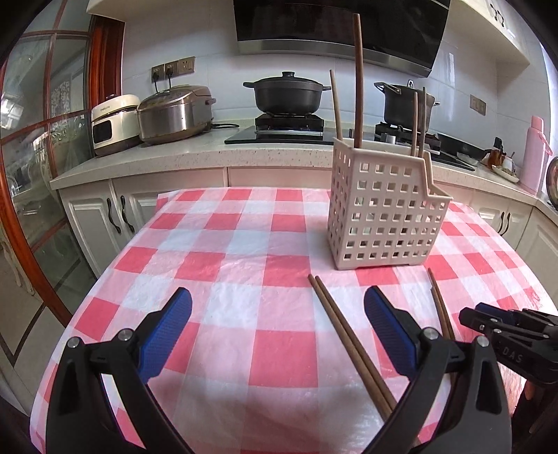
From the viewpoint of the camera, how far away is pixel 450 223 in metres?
0.36

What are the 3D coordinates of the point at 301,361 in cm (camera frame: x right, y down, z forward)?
(2.0, 11.2, 15.9)

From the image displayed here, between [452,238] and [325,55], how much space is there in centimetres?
92.8

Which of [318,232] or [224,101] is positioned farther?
[224,101]

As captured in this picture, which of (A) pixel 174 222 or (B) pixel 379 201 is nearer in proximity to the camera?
(B) pixel 379 201

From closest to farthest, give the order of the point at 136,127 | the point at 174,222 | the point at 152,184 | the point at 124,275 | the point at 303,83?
the point at 124,275, the point at 174,222, the point at 152,184, the point at 303,83, the point at 136,127

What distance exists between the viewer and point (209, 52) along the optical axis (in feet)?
2.40

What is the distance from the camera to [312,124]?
2.000ft

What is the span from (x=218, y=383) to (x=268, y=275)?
0.455 feet

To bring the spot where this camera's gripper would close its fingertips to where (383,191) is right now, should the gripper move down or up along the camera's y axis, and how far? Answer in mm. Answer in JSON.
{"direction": "up", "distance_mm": 74}

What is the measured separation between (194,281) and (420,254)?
295 mm

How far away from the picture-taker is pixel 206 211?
0.40 meters

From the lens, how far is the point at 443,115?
80.8 cm

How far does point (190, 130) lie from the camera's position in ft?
2.17

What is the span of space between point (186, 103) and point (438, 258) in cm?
80.6

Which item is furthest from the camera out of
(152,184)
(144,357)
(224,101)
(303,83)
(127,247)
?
(224,101)

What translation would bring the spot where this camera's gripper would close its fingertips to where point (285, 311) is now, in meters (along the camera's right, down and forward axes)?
(0.007, 0.047, 0.076)

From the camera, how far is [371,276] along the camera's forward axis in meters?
0.24

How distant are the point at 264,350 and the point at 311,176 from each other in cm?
38.6

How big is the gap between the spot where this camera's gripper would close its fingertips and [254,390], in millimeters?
94

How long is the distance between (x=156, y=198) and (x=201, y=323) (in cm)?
45.9

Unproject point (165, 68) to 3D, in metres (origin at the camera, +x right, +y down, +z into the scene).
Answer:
(-0.574, -0.820, 0.753)

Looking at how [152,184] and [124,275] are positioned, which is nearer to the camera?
[124,275]

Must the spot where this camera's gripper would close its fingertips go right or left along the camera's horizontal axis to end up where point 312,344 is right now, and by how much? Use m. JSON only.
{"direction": "right", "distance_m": 0.031}

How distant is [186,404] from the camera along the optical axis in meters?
0.12

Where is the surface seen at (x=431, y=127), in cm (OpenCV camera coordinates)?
(84.6, -56.4, 86.1)

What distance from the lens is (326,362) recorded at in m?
0.16
